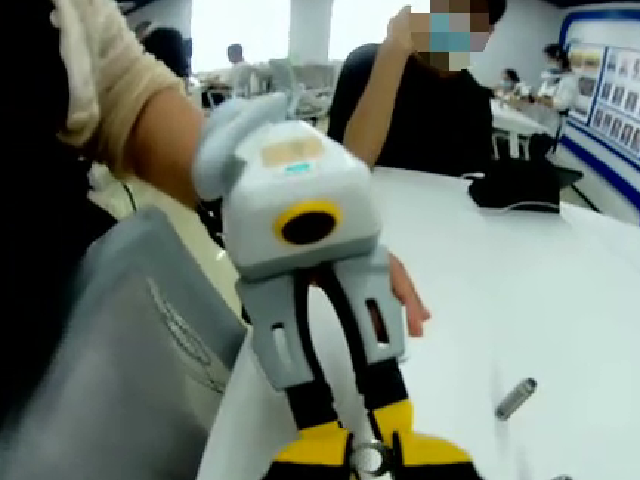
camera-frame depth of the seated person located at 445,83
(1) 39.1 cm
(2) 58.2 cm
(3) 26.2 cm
2
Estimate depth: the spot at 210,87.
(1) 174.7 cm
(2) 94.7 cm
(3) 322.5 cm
3
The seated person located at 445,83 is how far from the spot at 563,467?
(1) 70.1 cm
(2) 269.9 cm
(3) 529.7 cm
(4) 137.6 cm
1
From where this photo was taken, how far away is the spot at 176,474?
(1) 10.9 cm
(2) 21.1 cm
2
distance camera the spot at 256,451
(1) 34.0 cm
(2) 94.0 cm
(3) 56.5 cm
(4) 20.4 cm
4
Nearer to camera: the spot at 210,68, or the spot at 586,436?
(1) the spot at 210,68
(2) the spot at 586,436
2
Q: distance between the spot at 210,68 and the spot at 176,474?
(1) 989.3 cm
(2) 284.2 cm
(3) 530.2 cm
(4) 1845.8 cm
3
